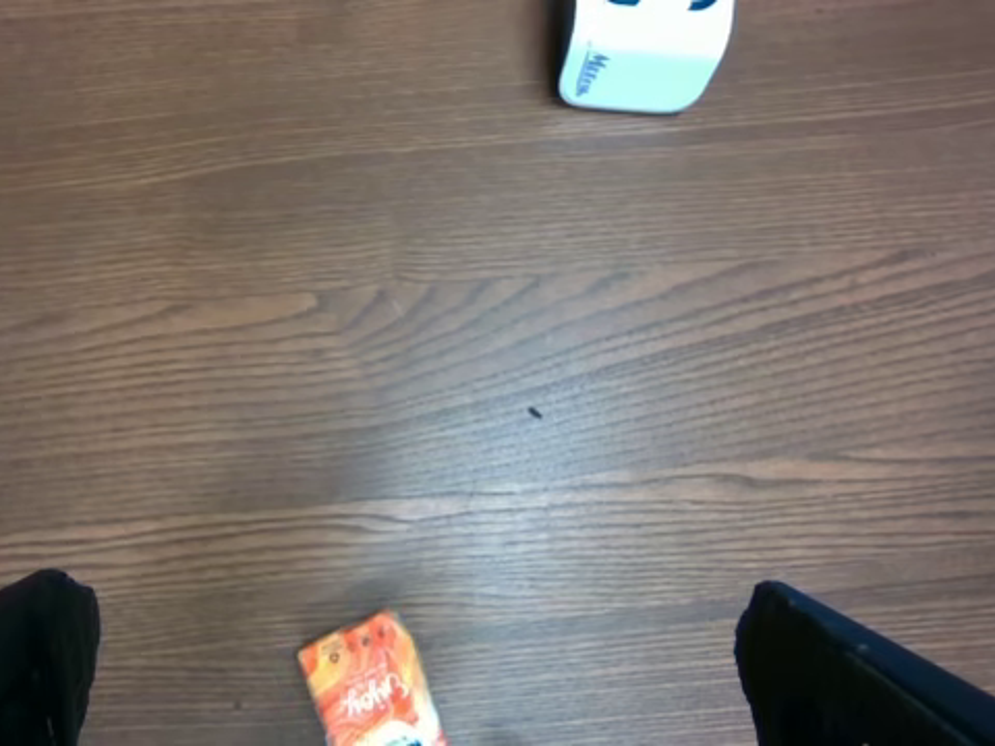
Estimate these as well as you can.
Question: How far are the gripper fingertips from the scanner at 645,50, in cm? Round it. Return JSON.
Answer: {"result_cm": 39}

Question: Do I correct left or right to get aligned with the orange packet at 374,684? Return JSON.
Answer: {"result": "left"}

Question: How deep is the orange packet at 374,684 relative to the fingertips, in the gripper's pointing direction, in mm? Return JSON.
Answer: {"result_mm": 152}

